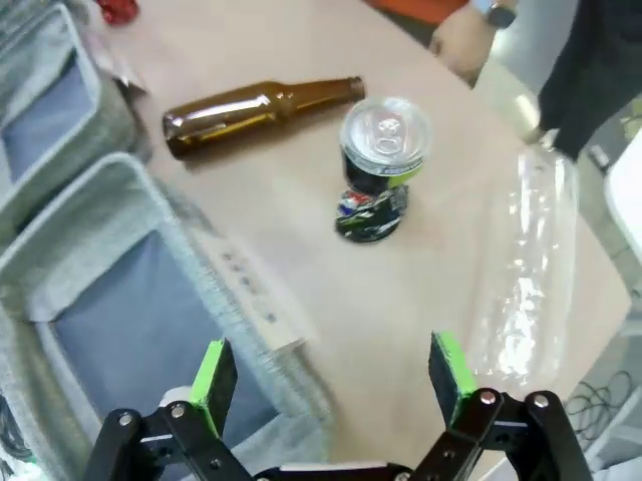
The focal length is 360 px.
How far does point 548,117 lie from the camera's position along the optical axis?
38.66 inches

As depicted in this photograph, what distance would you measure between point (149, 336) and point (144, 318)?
1.7 cm

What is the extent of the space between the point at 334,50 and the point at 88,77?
10.56 inches

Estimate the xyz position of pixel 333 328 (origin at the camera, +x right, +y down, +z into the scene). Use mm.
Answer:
(9, 68, 305)

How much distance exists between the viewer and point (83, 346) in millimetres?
293

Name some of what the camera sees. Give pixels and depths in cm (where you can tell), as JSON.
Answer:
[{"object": "brown glass bottle", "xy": [251, 108]}, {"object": "table", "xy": [321, 60], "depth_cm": 37.6}, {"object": "clear plastic bottle", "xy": [522, 271]}, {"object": "dark can", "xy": [379, 165], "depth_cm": 20.4}]

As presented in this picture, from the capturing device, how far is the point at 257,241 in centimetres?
32.6

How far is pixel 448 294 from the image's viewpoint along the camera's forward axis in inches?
12.16

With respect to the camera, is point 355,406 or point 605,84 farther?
point 605,84

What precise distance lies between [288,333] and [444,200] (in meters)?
0.19

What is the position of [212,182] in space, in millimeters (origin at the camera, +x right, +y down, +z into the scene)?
(-108, -64, 342)

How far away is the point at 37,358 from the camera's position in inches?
10.61

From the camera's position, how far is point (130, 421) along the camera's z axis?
0.269 ft

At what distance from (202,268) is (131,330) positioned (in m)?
0.13

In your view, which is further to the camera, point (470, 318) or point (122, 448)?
point (470, 318)

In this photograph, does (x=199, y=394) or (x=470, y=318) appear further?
(x=470, y=318)

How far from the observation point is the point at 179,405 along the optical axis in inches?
3.60

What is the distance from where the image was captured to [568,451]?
0.208 ft
